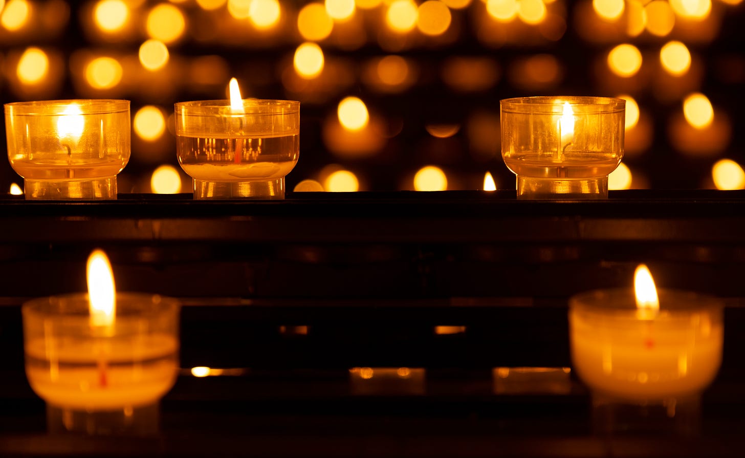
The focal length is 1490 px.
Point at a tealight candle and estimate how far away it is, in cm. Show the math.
Location: (101, 354)
Endpoints: (91, 255), (117, 432)
Size in pixels = √((117 − 91)² + (432 − 255)²) = 179 px
Actual size ≈ 6.1 cm
Depth = focal length × actual size / size in pixels = 1490 × 6.1 / 179 = 50.8 cm
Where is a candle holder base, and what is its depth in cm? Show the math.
Location: (105, 421)
Endpoints: (47, 421), (157, 421)
Size in pixels = 157 − 47 = 110 px
Actual size ≈ 3.8 cm
Depth = focal length × actual size / size in pixels = 1490 × 3.8 / 110 = 51.5 cm
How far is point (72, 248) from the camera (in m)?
0.64
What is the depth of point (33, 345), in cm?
50.4
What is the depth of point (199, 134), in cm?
63.1
